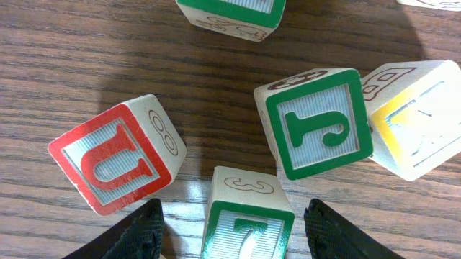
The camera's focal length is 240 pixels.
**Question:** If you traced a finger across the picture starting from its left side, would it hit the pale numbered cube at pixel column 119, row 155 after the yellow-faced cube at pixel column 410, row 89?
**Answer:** no

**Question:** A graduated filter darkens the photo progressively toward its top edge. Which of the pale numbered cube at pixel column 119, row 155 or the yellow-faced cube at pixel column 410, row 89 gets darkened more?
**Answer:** the yellow-faced cube

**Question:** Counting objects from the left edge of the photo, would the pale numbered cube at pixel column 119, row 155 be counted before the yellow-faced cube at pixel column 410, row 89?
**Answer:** yes

